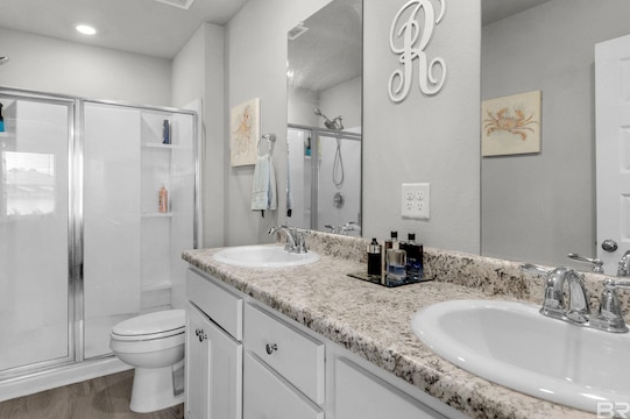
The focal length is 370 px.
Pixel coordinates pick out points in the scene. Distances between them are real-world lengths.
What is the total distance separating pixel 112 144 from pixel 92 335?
133cm

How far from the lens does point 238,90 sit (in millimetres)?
2629

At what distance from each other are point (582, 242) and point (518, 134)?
332 mm

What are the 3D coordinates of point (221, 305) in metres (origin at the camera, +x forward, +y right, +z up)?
(1.36, -0.34, -0.35)

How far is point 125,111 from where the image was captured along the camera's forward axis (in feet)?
8.66

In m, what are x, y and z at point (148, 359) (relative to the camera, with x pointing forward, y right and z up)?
(1.95, -0.88, -0.79)

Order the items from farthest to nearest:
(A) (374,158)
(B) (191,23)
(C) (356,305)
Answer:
(B) (191,23) > (A) (374,158) > (C) (356,305)

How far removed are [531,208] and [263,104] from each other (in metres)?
1.70

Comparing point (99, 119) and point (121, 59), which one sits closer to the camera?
point (99, 119)

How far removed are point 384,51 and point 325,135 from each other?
481mm

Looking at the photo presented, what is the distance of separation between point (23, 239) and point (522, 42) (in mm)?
2818

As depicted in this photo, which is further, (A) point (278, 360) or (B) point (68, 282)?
(B) point (68, 282)

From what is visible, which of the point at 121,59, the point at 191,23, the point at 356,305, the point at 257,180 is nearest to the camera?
the point at 356,305

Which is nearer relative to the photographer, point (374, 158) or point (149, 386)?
point (374, 158)

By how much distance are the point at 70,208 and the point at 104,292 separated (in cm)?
62

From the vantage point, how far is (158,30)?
2920 millimetres

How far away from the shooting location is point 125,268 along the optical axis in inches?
104

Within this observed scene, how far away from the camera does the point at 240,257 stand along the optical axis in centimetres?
187

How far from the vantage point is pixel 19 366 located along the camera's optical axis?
2.29 meters

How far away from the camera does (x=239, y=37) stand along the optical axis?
261cm

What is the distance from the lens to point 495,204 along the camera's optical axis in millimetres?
1130

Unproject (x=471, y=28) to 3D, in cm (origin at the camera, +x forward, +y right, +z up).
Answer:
(118, 49, 57)

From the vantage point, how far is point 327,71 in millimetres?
1772
